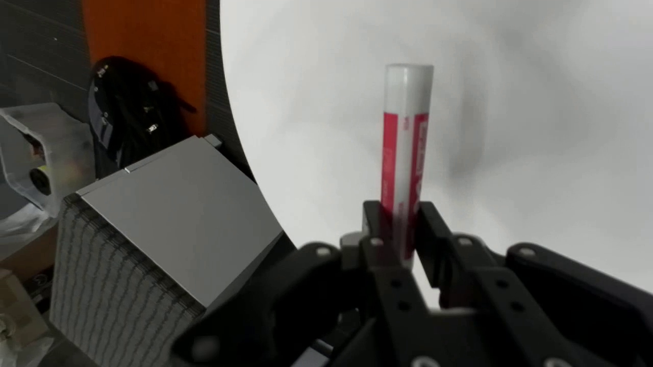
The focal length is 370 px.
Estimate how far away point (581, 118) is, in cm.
26.7
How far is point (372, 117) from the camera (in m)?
0.338
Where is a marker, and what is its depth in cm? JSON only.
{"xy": [406, 148], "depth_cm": 14.9}
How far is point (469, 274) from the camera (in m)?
0.105
